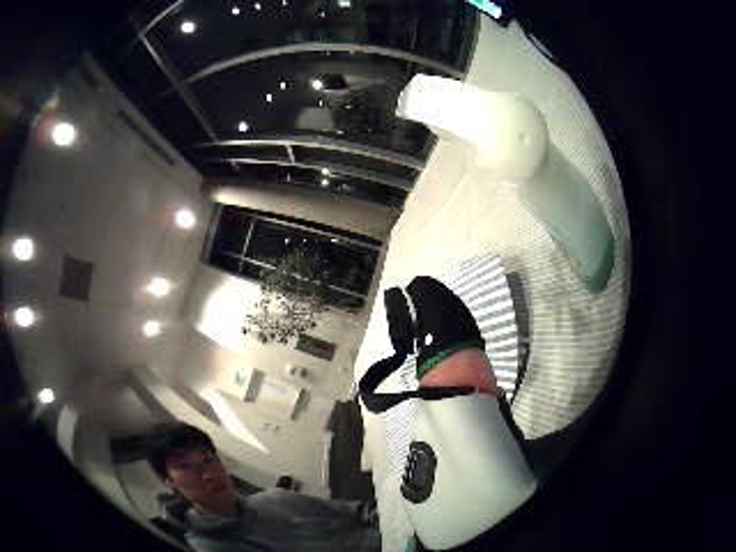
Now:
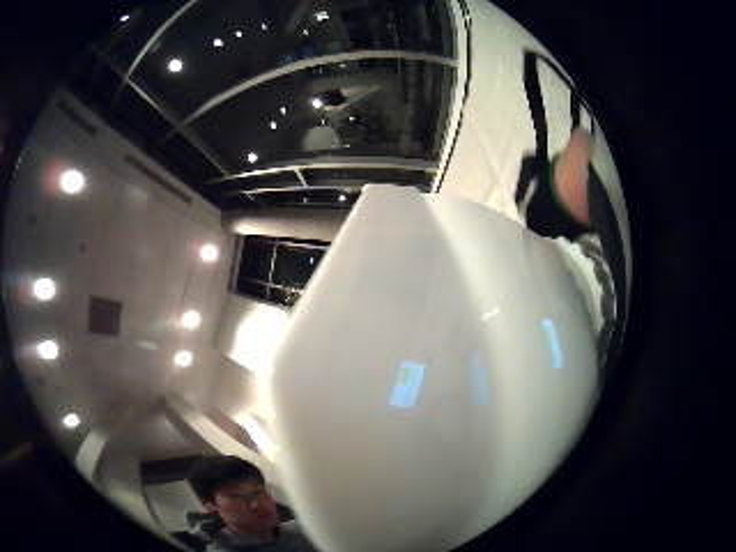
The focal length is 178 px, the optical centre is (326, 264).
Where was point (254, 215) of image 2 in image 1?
[235, 184]
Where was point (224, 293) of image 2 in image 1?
[196, 262]
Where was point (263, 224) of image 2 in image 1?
[243, 195]
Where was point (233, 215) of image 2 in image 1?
[214, 182]
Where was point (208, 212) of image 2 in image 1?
[189, 176]
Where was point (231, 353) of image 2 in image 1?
[199, 325]
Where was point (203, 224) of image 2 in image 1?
[183, 188]
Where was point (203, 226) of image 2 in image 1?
[183, 190]
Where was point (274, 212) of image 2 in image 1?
[256, 185]
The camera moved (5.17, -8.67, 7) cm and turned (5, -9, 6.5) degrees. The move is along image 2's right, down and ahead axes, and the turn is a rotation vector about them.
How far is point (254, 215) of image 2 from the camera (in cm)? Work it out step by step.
In image 1: (235, 184)
Lens distortion: too large to triangulate
Depth by eye ≈ 309.1 cm
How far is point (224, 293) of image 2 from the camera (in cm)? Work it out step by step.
In image 1: (196, 262)
Lens distortion: too large to triangulate
Depth by eye ≈ 387.7 cm
